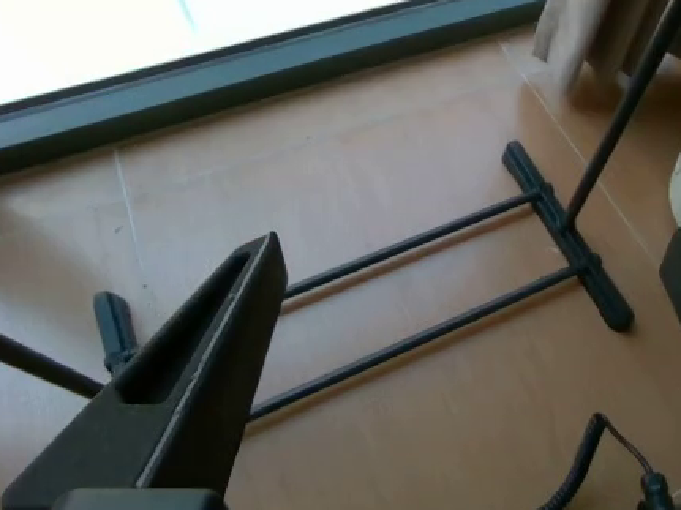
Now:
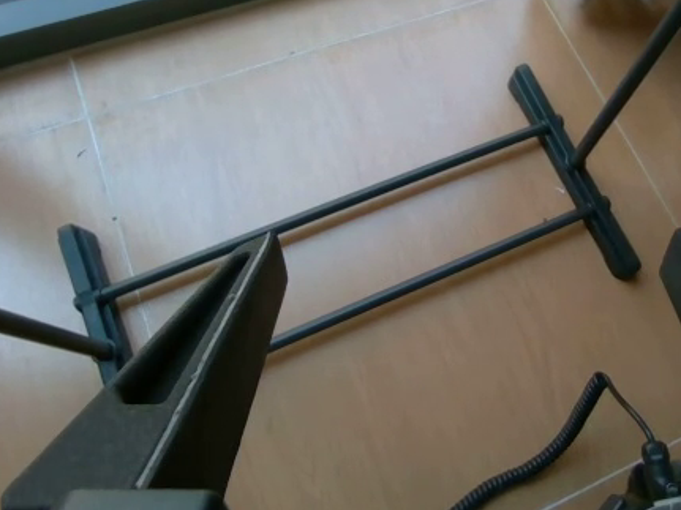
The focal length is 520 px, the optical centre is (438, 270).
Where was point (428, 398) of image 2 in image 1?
[436, 448]
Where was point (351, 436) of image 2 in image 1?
[361, 487]
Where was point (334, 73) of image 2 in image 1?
[345, 154]
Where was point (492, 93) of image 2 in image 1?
[487, 167]
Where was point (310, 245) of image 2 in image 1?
[323, 307]
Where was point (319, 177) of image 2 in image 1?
[332, 244]
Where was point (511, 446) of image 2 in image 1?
[518, 494]
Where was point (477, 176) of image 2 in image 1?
[477, 239]
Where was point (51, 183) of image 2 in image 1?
[90, 256]
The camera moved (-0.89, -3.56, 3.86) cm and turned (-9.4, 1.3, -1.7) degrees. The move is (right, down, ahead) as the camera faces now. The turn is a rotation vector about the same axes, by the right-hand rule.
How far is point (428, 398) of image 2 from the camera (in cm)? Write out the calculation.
Same point in image 1: (436, 448)
Lens distortion: small
Without the rotation = (436, 448) rotated by (9.4, -1.3, 1.7) degrees = (421, 357)
Disparity in y = 357 − 398 = -41 px
Pixels from centre = 357 − 270 = 87 px
Depth = (focal length × move down − pixels from centre × move ahead) ÷ disparity = (520 × (-3.56) − 87 × 3.86) ÷ (-41) = (-1851.2 − 335.82) ÷ (-41) = -2187.02 ÷ (-41) = 53.3 cm
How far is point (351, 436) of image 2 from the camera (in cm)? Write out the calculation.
Same point in image 1: (361, 487)
Lens distortion: small
Without the rotation = (361, 487) rotated by (9.4, -1.3, 1.7) degrees = (348, 391)
Disparity in y = 391 − 436 = -45 px
Pixels from centre = 391 − 270 = 121 px
Depth = (focal length × move down − pixels from centre × move ahead) ÷ disparity = (520 × (-3.56) − 121 × 3.86) ÷ (-45) = (-1851.2 − 467.06) ÷ (-45) = -2318.26 ÷ (-45) = 51.5 cm
